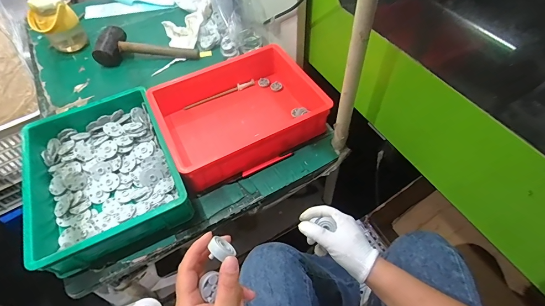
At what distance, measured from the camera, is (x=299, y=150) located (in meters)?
0.70

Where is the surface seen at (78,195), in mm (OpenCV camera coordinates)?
(-395, 86, 626)

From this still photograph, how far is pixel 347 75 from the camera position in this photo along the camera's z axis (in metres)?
0.55

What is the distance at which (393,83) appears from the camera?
23.85 inches

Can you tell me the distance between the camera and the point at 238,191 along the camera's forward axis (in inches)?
25.13

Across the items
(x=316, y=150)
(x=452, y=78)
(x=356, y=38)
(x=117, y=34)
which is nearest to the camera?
(x=356, y=38)

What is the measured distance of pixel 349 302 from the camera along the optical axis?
2.540 ft

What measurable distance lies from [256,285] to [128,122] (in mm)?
466

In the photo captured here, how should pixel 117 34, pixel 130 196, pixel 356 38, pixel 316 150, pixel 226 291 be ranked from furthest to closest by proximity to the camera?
pixel 117 34
pixel 316 150
pixel 130 196
pixel 356 38
pixel 226 291

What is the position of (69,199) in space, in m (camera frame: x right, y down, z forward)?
(-0.407, 0.093, 0.616)

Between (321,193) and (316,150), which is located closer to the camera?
(316,150)

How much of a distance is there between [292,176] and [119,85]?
0.57 meters

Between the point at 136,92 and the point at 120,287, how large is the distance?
1.411 ft

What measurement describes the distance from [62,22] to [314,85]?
76.8cm

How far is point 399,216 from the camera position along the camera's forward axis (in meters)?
1.07

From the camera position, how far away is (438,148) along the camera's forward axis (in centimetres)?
55.0

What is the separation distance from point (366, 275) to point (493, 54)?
55.3 centimetres

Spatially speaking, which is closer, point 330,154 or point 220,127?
point 330,154

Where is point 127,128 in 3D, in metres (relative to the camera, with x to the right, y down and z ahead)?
(-0.326, -0.055, 0.693)

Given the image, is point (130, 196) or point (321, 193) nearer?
point (130, 196)

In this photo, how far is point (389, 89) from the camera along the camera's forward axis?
24.52 inches

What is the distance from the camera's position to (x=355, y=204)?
122.5 cm

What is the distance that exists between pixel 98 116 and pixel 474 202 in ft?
2.62
